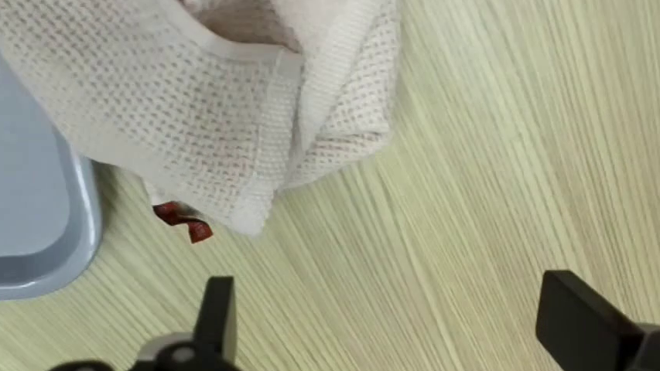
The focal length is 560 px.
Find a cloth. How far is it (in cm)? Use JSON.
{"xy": [205, 67], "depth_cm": 22.0}
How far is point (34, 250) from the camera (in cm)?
32.4
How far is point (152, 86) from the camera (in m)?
0.225
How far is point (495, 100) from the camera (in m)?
0.301
